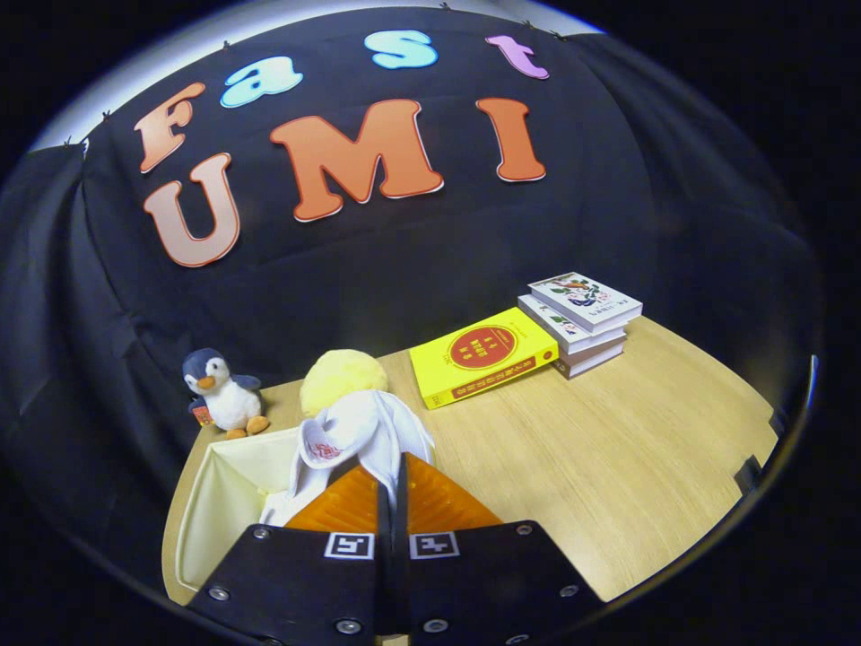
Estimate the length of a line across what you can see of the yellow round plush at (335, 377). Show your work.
Real size ≈ 15.4 cm
Endpoints: (300, 391), (380, 362)
Apparent size = √((380 − 300)² + (391 − 362)²) = 85 px
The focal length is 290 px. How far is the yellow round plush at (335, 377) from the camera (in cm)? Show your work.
Distance from the camera = focal length × real size ÷ apparent size = 290 × 15.4 ÷ 85 = 52.5 cm
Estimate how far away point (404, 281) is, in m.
0.709
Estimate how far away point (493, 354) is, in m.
0.509
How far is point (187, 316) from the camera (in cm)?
73.3
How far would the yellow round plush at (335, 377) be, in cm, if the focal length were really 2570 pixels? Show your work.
Distance from the camera = focal length × real size ÷ apparent size = 2570 × 15.4 ÷ 85 = 465.6 cm
